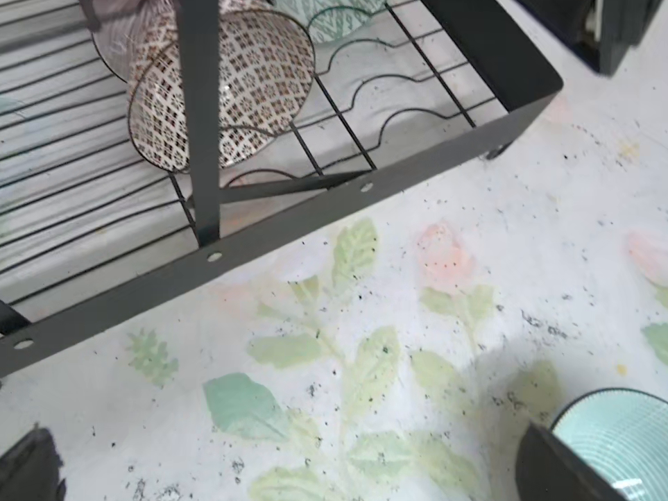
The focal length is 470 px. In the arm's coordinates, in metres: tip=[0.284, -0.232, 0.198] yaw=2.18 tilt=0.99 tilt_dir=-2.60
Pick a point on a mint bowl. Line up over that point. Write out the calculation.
Mint bowl: pixel (664, 482)
Spot straight below the gripper: (249, 472)
Offset right in the picture: about 0.222 m
Offset up in the picture: about -0.006 m
Picture right, in the arm's axes = (cos(yaw), sin(yaw)) = (cos(2.18), sin(2.18)) = (-0.572, 0.820)
Picture up, in the arm's axes = (-sin(yaw), cos(yaw)) = (-0.820, -0.572)
Move = offset right * picture right + offset up * picture up = 0.222 * (-0.572, 0.820) + (-0.006) * (-0.820, -0.572) = (-0.122, 0.185) m
New position = tip + move = (0.284, -0.232) + (-0.122, 0.185) = (0.162, -0.047) m
Length of the move = sqrt((-0.122)^2 + 0.185^2) = 0.222 m
Lined up to begin with (within 0.02 m)? 0.222 >= 0.02, so no
